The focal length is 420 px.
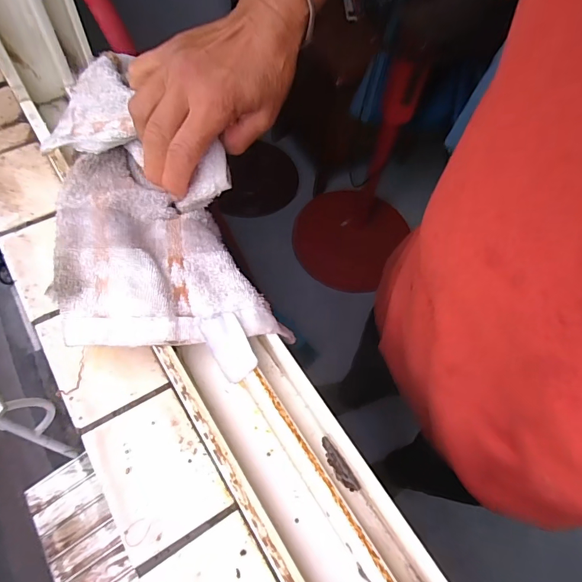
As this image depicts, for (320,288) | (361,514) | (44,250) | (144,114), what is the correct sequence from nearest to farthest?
(361,514)
(144,114)
(44,250)
(320,288)

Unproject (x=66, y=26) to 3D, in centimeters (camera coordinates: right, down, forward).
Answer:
(-20.8, -24.4, 39.7)

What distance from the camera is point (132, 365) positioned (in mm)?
332

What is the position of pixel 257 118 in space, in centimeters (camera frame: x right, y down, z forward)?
(-2.6, -12.9, 32.1)

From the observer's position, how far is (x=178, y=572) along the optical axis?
0.260 meters

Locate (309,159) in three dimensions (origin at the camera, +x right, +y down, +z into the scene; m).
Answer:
(0.065, -0.459, 1.495)

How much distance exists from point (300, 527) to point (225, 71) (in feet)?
1.003

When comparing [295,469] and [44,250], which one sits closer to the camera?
[295,469]

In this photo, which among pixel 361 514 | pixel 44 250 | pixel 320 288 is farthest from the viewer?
pixel 320 288

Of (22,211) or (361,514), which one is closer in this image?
(361,514)

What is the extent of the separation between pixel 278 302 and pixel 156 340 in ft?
3.716

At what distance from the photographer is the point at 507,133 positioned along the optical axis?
0.672 ft

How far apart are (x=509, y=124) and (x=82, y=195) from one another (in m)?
0.294

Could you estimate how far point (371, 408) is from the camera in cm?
109.6

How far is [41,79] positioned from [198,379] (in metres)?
0.348

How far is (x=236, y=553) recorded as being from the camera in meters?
0.268

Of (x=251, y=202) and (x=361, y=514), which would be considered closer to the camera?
(x=361, y=514)

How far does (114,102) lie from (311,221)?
1214 mm

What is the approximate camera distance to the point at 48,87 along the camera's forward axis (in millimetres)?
430

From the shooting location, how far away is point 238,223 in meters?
1.516

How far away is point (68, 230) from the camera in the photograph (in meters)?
0.321

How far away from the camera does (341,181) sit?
1.576m

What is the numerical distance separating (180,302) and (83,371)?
0.327 ft
